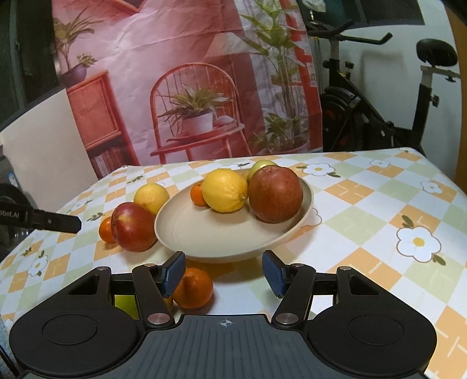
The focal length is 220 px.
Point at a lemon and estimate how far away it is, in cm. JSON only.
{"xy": [224, 188], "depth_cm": 25.1}
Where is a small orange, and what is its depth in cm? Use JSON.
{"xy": [193, 292], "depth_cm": 16.0}
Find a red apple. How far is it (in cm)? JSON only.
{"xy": [133, 232], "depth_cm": 23.7}
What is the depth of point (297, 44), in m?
0.89
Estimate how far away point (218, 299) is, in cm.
17.7
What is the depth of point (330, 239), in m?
0.20
